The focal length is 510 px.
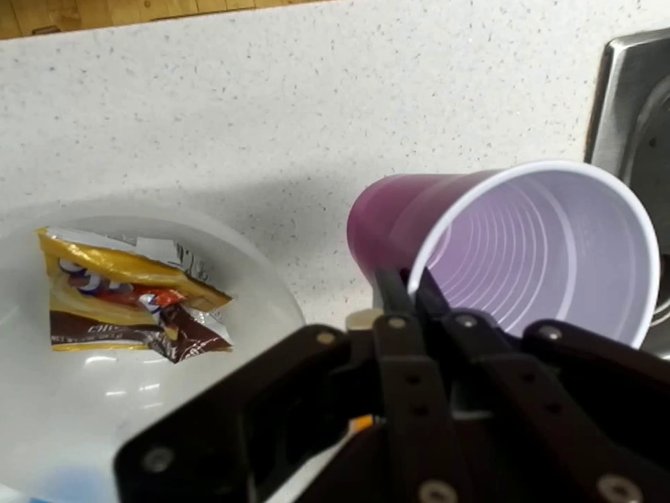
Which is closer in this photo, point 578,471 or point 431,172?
point 578,471

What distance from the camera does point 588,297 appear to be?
200mm

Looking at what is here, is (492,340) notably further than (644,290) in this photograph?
No

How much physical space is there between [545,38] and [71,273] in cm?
32.8

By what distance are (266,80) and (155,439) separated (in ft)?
0.85

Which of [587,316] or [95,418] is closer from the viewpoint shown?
[587,316]

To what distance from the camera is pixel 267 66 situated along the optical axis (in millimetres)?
306

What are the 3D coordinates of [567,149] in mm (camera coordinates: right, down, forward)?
(171, -75, 387)

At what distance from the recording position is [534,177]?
0.19m

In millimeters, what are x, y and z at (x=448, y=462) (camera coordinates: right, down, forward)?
(16, 31, 76)

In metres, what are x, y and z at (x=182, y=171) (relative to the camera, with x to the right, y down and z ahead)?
(-0.097, -0.051, 0.320)

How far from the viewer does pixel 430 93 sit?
341 mm

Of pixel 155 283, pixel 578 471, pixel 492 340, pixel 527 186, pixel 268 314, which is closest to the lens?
pixel 578 471

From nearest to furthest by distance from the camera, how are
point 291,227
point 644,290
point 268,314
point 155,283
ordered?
point 644,290, point 155,283, point 268,314, point 291,227

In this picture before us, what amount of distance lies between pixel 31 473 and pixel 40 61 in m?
0.24

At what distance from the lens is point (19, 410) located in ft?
1.03

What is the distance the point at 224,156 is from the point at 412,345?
0.24m

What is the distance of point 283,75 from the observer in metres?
0.31

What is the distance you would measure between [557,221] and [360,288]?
204 mm

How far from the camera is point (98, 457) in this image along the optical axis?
338mm

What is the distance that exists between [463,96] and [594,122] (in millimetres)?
109

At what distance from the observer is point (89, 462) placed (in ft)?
1.08

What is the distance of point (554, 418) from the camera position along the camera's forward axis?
88 mm
